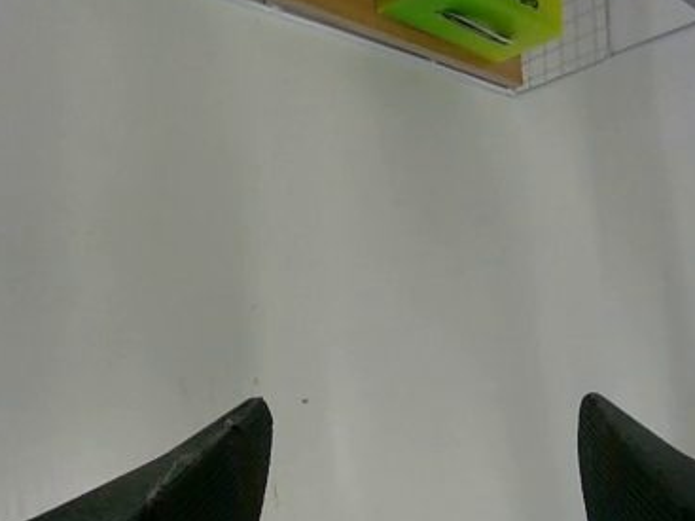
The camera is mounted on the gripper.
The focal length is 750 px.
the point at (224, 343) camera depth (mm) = 343
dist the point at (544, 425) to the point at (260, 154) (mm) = 261
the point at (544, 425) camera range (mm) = 481
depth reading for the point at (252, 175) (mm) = 366
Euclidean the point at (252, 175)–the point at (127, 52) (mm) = 75
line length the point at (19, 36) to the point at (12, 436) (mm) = 154
